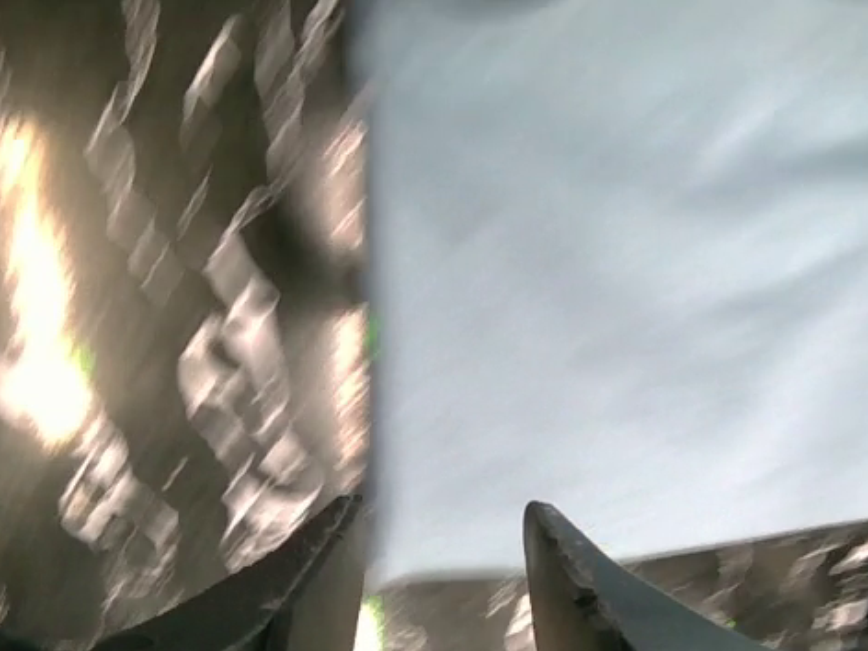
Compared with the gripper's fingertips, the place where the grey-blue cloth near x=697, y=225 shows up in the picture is higher.
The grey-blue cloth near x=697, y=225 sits 236 millimeters from the camera.
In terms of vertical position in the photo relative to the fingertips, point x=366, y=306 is further up.
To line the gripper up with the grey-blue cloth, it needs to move 82 millimeters to the right.
